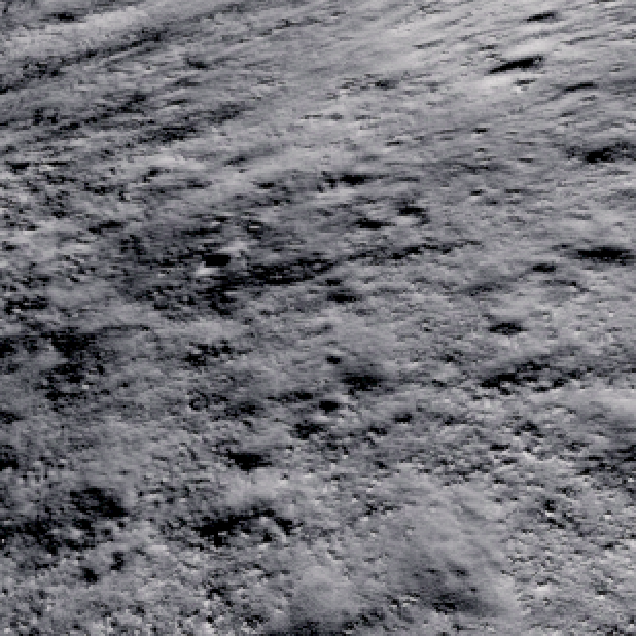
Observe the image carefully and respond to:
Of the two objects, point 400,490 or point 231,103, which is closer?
point 400,490

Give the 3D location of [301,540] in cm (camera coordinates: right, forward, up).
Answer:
(-14, 804, -269)

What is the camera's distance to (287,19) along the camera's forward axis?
1295 inches

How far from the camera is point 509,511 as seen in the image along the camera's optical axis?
699 centimetres

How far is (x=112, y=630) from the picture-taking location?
829cm

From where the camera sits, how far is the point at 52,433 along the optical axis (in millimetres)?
12306

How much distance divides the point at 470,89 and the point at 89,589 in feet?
45.8

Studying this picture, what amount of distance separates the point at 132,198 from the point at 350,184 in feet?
25.4

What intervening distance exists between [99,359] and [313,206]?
17.9 ft

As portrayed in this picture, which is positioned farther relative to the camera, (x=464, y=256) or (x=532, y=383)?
(x=464, y=256)

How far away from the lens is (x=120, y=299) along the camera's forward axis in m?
15.5

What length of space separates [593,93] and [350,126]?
269 inches

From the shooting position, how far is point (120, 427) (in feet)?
38.0

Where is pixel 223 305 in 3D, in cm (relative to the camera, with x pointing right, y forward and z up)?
(-168, 1341, 21)

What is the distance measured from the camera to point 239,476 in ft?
30.9

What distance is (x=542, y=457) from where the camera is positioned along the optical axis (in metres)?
7.31

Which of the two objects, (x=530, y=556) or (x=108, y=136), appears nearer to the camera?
(x=530, y=556)

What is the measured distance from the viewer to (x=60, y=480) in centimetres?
1113

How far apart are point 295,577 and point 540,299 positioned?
5157 mm

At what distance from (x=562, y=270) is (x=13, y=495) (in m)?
9.22

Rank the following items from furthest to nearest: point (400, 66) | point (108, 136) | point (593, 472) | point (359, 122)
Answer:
1. point (108, 136)
2. point (400, 66)
3. point (359, 122)
4. point (593, 472)

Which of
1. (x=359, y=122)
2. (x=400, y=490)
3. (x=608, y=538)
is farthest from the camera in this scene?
(x=359, y=122)

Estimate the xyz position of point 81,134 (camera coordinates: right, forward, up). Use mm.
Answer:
(-8793, 28650, 7076)
